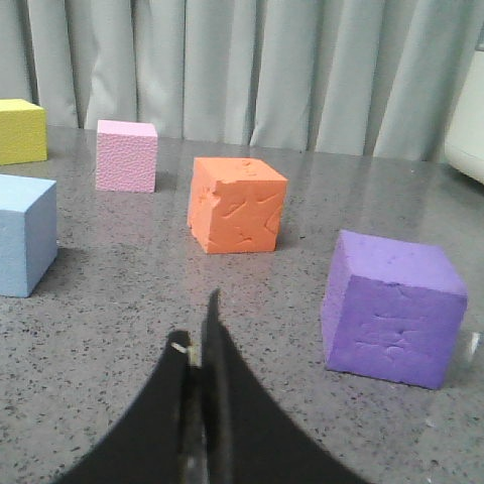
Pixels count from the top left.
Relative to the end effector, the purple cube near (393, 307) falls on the right.
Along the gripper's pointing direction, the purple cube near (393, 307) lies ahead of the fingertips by 0.124 m.
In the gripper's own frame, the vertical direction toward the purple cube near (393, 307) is down.
